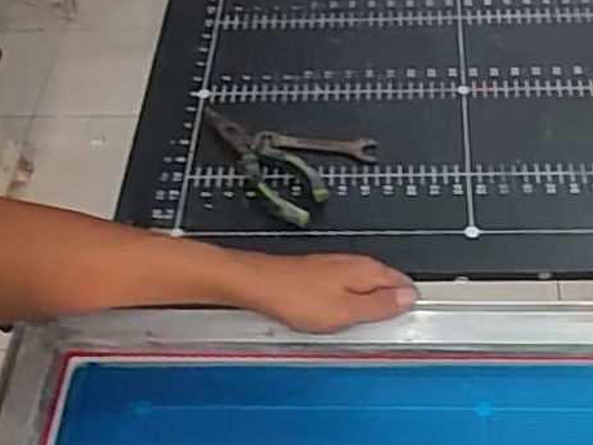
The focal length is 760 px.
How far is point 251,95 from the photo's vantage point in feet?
2.48

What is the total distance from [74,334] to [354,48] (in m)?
0.38

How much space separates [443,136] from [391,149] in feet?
0.16

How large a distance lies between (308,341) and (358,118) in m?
0.24

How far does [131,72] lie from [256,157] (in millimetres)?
1545

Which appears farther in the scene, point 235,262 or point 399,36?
point 399,36

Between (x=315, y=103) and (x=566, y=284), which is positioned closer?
(x=566, y=284)

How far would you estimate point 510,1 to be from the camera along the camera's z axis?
0.78 metres

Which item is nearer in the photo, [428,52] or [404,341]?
[404,341]

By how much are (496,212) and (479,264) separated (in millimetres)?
53

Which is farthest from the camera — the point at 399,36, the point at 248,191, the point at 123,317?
the point at 399,36

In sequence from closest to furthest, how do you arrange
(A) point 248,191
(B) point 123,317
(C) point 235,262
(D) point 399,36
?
(C) point 235,262 < (B) point 123,317 < (A) point 248,191 < (D) point 399,36

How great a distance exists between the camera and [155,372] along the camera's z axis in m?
0.60

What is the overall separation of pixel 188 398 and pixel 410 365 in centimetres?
16.8

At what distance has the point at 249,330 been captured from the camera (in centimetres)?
57.9

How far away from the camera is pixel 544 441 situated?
1.727 ft

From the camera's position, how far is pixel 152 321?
0.59 meters

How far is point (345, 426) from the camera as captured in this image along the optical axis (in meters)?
0.55

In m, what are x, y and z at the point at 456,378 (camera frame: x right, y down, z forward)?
(0.119, 0.116, 0.561)

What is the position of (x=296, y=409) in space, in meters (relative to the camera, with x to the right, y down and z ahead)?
(0.001, 0.136, 0.563)

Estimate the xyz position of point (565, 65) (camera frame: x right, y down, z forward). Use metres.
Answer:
(0.260, -0.153, 0.715)

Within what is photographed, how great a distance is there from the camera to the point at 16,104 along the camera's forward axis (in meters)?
2.24

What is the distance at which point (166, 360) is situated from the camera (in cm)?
60.1
